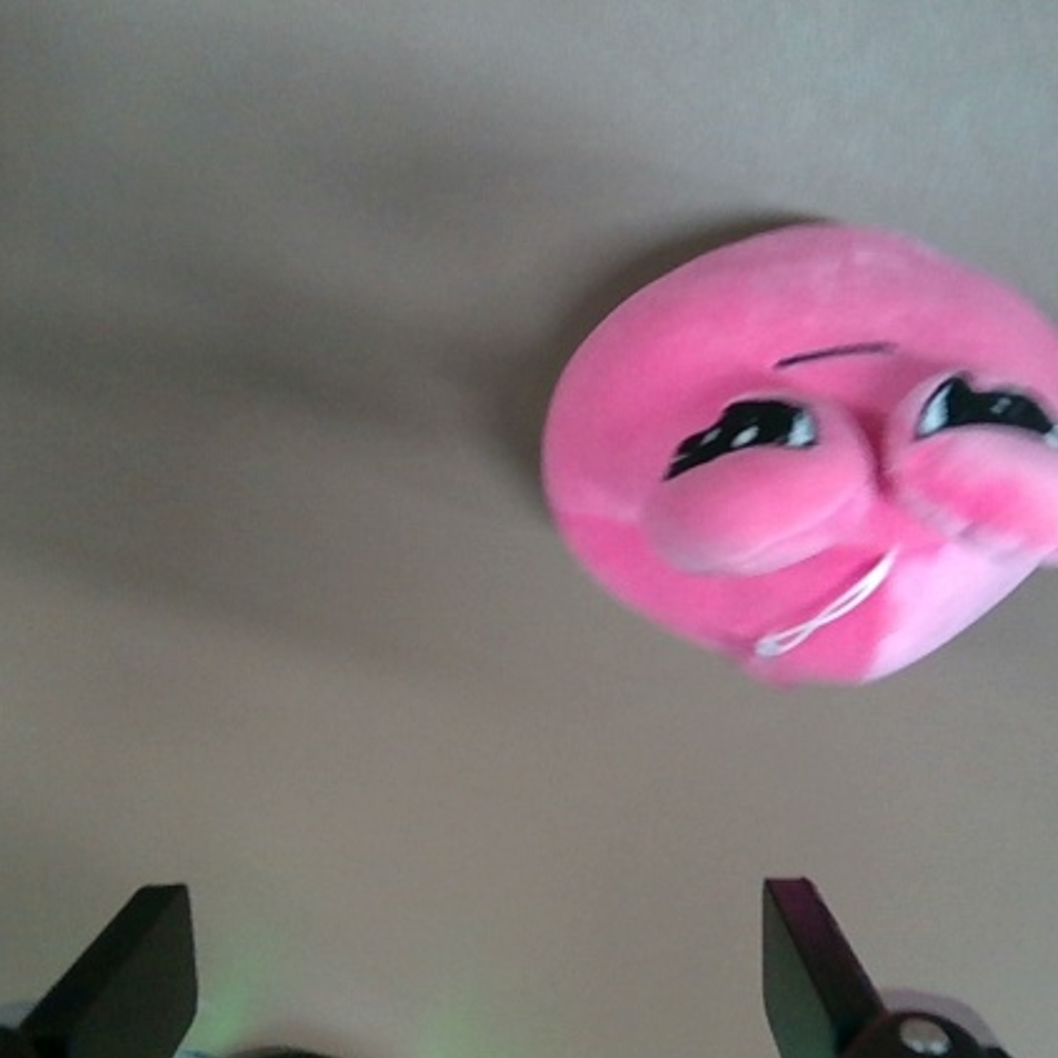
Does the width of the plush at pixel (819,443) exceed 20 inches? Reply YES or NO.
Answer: NO
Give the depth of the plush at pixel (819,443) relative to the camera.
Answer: 23.5 centimeters
